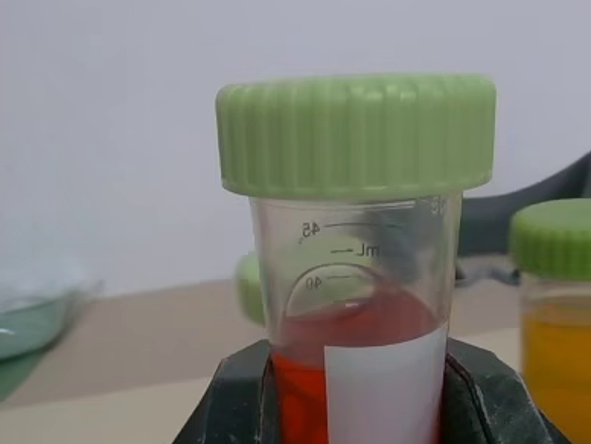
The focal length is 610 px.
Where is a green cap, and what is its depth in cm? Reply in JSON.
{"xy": [369, 136], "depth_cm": 6.2}
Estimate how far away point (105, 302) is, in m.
0.557
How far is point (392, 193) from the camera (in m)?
0.065
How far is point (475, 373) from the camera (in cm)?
7.8
